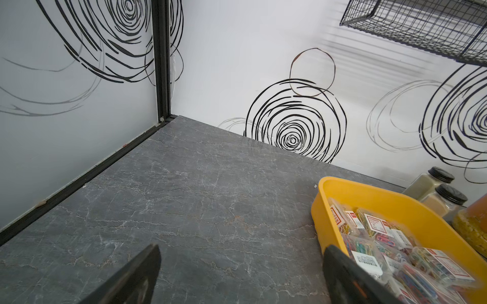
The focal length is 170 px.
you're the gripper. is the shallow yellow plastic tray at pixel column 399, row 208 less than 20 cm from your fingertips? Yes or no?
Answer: no
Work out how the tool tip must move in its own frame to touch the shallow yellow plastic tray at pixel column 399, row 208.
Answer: right 33.1 cm; down 16.8 cm; forward 20.7 cm
